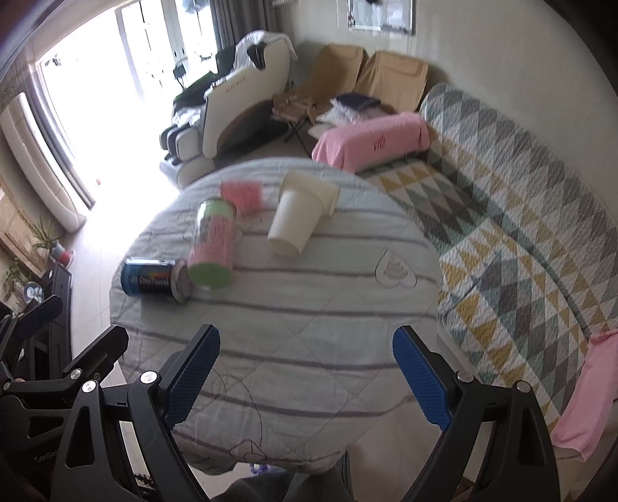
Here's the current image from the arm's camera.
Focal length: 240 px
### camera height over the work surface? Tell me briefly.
The camera is 29.0 cm above the work surface.

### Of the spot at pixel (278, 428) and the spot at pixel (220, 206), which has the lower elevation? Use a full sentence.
Of the spot at pixel (278, 428) and the spot at pixel (220, 206), the spot at pixel (278, 428) is lower.

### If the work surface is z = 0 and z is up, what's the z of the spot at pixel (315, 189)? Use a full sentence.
The spot at pixel (315, 189) is 6.0 cm above the work surface.

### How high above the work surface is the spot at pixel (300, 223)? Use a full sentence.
Relative to the work surface, the height of the spot at pixel (300, 223) is 4.4 cm.

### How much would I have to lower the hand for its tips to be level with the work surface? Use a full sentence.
To bring its tips level with the work surface, the hand must descend 16.2 cm.

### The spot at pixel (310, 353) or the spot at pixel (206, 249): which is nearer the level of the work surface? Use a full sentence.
Of the spot at pixel (310, 353) and the spot at pixel (206, 249), the spot at pixel (310, 353) is lower.

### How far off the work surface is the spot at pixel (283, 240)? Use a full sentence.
Relative to the work surface, the height of the spot at pixel (283, 240) is 4.4 cm.

